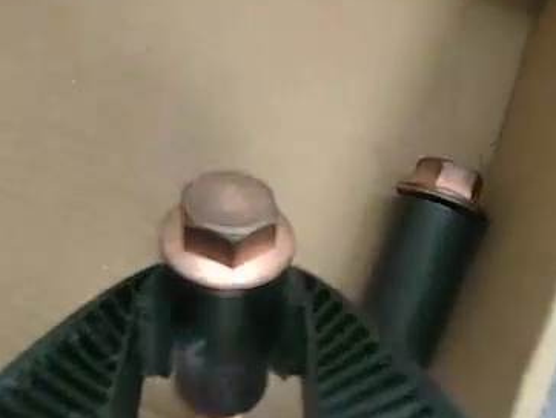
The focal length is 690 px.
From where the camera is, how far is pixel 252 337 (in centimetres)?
11.4

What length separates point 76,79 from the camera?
167mm

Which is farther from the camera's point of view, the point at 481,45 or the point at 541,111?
the point at 481,45

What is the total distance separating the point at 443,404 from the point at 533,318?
38 mm

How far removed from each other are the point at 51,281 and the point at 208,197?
71 mm

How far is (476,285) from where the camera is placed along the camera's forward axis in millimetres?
149

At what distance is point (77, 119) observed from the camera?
6.54 inches

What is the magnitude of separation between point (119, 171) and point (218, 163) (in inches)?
0.96

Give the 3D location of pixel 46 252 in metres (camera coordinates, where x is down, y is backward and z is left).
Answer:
(0.010, -0.162, 0.055)

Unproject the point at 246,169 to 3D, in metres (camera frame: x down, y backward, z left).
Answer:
(-0.010, -0.169, 0.008)

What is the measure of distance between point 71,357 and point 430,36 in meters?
0.123

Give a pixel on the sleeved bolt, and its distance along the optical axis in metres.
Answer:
[226,228], 0.103 metres

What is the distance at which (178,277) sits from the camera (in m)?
0.108

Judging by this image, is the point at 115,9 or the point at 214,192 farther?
the point at 115,9

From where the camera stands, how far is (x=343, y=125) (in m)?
0.172

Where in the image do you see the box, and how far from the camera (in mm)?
(36, 60), 166 mm

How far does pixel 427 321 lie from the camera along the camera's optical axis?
6.03 inches

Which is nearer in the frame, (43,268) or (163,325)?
(163,325)

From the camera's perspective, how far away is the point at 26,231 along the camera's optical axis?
16.2 cm
